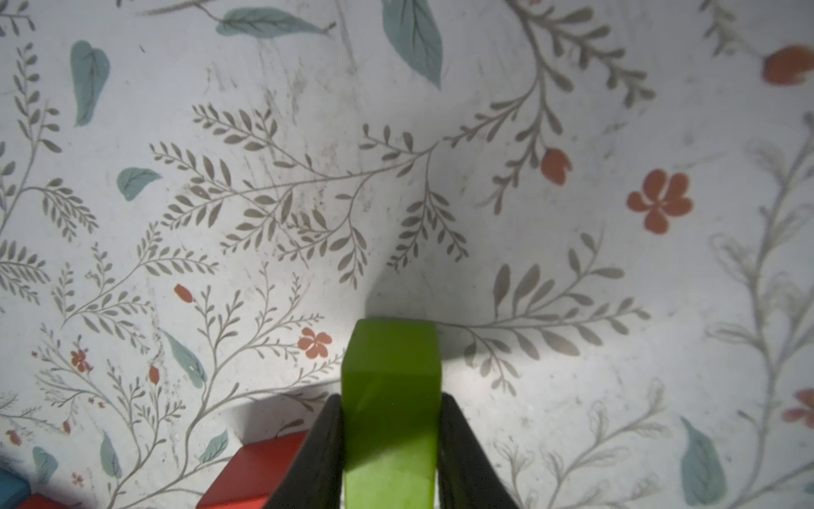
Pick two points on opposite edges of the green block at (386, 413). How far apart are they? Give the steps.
Actual size ≈ 2.7 cm
Opposite edges: (344, 413), (439, 413)
Size in pixels = 439 − 344 = 95 px
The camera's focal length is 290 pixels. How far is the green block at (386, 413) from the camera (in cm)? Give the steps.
Distance from the camera = focal length × actual size ÷ size in pixels = 290 × 2.7 ÷ 95 = 8.2 cm
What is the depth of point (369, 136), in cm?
9.8
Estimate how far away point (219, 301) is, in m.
0.13
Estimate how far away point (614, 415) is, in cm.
10.2
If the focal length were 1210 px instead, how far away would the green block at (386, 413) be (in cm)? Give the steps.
Distance from the camera = focal length × actual size ÷ size in pixels = 1210 × 2.7 ÷ 95 = 34.4 cm
